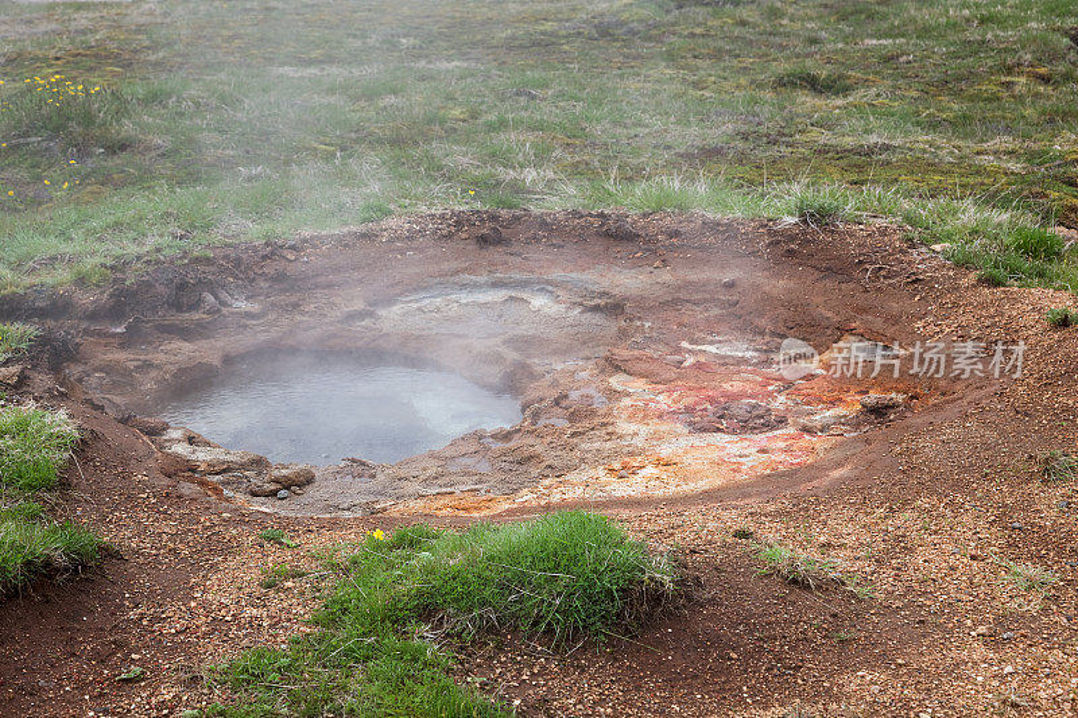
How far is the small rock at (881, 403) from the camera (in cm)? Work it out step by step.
Edge pixels: (859, 403), (903, 402)
Real size ~ 27.8 cm
Apparent size = sqrt((903 - 859)**2 + (403 - 402)**2) = 44 px
Focal length ~ 810 px
Depth = focal length * real size / apparent size = 810 * 27.8 / 44 = 511.8 cm
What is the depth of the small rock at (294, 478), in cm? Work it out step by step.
Edge pixels: (265, 477), (316, 475)
Real size ~ 30.1 cm
Apparent size = sqrt((316 - 265)**2 + (477 - 475)**2) = 51 px
Depth = focal length * real size / apparent size = 810 * 30.1 / 51 = 478.1 cm
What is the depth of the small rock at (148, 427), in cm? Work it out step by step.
Edge pixels: (127, 424), (169, 427)
Real size ~ 27.8 cm
Apparent size = sqrt((169 - 127)**2 + (427 - 424)**2) = 42 px
Depth = focal length * real size / apparent size = 810 * 27.8 / 42 = 536.1 cm
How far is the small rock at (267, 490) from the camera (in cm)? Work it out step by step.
Edge pixels: (246, 491), (283, 488)
Real size ~ 21.7 cm
Apparent size = sqrt((283 - 246)**2 + (491 - 488)**2) = 37 px
Depth = focal length * real size / apparent size = 810 * 21.7 / 37 = 475.1 cm
